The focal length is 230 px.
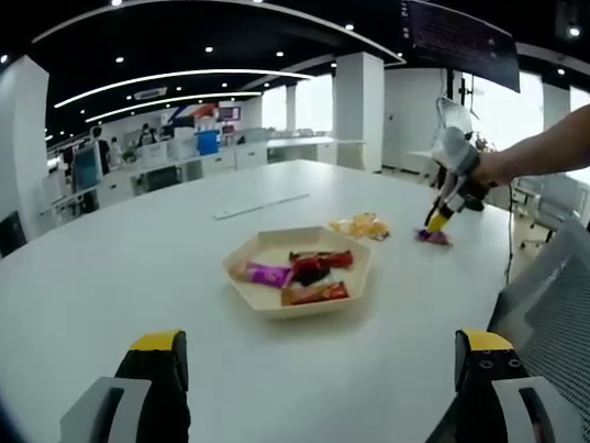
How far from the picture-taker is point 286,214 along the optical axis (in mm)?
576

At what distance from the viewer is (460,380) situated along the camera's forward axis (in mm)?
60

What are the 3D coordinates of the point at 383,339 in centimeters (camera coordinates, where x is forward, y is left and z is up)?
(21.9, -9.6, -13.0)

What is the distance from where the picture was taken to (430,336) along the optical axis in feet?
0.684

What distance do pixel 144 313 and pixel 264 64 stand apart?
5.824 m

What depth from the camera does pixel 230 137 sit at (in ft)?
13.508

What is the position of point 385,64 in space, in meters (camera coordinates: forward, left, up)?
(3.814, -1.785, 3.368)

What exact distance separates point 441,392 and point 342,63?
4.825m

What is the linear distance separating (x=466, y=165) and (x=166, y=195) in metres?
0.992

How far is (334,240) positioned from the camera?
0.392m

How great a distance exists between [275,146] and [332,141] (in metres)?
0.994

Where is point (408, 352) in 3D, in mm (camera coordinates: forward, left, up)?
(196, -117, -139)

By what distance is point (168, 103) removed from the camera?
17.626 feet

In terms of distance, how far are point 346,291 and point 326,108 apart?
17.653 ft

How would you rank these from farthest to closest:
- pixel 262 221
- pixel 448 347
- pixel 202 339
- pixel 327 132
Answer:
1. pixel 327 132
2. pixel 262 221
3. pixel 202 339
4. pixel 448 347

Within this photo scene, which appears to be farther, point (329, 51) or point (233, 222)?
point (329, 51)

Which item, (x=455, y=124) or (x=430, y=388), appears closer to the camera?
(x=430, y=388)

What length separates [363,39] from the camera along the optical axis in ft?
9.189

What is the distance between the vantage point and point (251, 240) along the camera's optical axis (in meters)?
0.383

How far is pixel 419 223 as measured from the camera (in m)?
0.496

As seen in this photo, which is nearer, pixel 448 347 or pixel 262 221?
pixel 448 347

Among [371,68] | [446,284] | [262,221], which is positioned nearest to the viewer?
[446,284]

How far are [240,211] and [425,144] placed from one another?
459.5 centimetres
